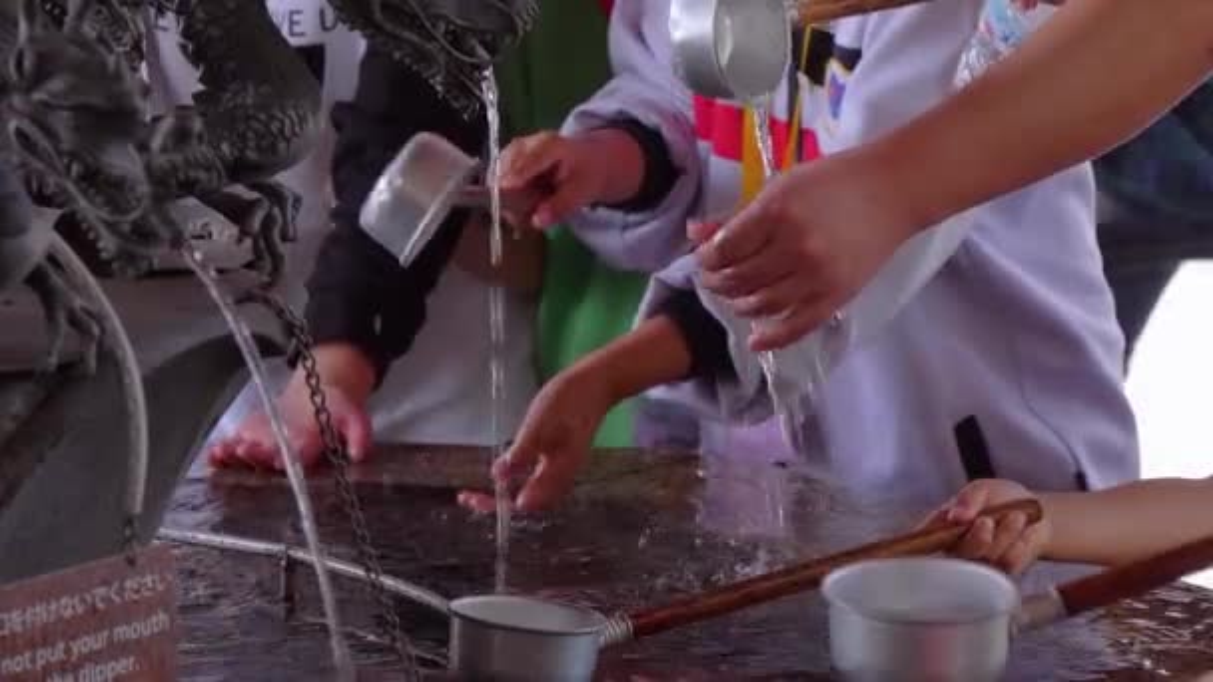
<question>What's the depth of the ladle with wooden handle at column 795, row 577 in this frame?</question>
<answer>167 cm</answer>
